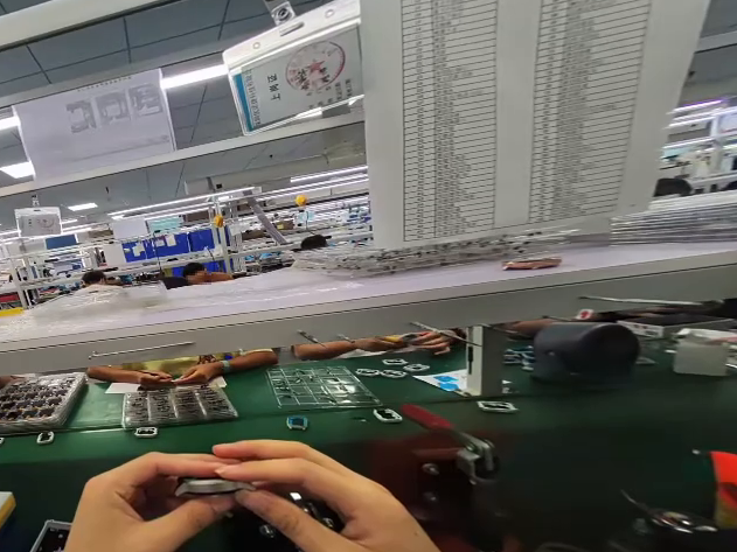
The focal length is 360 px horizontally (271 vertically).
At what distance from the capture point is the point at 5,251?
2475 mm

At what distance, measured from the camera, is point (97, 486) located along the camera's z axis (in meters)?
0.168

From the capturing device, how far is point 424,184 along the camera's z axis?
0.390 meters

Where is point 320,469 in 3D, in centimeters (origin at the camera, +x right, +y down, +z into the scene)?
(-1.4, 14.4, 22.3)

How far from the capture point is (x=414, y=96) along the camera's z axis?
1.218 feet

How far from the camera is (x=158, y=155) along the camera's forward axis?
0.733m

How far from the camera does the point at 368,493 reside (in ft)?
0.736

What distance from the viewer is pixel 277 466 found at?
214 millimetres

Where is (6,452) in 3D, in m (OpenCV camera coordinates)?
(-0.670, 0.510, 0.505)

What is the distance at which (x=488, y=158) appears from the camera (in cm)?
40.8

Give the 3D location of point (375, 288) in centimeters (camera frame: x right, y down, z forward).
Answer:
(1.1, 1.7, 49.8)

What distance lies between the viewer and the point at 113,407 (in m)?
0.831
